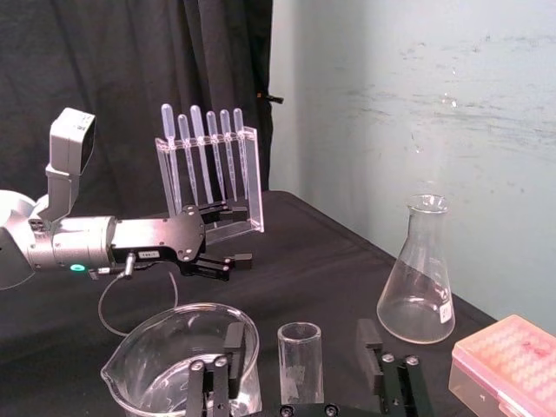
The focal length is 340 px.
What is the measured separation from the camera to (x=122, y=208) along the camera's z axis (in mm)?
1212

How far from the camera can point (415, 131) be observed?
0.804 meters

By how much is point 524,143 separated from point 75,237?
691 millimetres

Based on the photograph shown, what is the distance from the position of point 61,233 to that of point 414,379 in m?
0.358

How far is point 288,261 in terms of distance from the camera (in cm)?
55.4

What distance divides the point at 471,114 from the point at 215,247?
555 millimetres

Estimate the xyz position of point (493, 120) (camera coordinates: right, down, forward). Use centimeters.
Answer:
(39.2, -17.3, 62.6)

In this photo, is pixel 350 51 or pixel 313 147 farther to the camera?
pixel 313 147

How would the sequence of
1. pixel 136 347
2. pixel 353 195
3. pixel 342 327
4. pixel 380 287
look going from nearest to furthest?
pixel 136 347
pixel 342 327
pixel 380 287
pixel 353 195

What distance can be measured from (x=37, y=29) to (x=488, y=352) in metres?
1.288

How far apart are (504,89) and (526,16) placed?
0.111 metres

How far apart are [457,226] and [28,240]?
2.520 feet

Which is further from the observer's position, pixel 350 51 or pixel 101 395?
pixel 350 51

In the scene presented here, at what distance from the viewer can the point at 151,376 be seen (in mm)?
240

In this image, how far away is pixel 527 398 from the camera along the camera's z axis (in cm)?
25.1

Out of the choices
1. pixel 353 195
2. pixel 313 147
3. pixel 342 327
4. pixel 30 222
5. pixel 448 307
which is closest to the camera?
pixel 30 222

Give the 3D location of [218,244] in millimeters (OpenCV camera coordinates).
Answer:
(-116, 56, 630)

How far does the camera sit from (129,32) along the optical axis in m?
1.029

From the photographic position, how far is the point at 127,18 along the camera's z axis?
1016mm

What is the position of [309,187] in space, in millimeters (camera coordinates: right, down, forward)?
(114, -107, 1378)

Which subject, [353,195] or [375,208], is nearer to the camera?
[375,208]

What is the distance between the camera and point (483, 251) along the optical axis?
707mm

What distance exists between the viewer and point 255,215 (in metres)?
0.660
